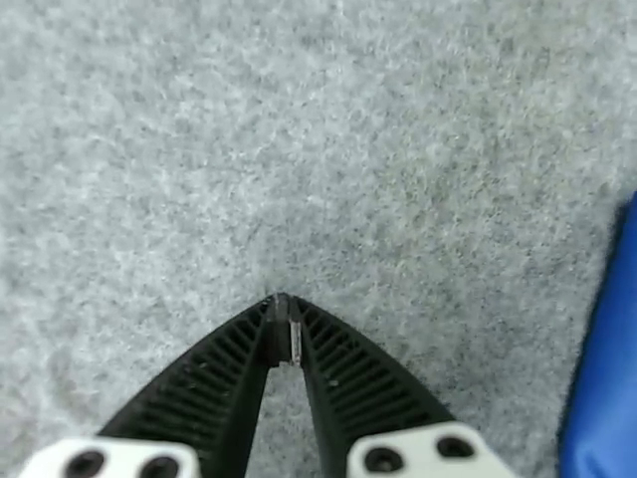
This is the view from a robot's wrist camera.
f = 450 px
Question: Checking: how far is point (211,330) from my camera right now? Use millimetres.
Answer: 115 mm

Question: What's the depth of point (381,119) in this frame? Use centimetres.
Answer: 11 cm

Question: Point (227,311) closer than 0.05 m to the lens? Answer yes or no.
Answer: no

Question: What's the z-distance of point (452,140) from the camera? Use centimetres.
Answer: 12 cm

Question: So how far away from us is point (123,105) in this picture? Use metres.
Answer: 0.11 m

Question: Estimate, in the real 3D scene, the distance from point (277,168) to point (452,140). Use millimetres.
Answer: 45 mm

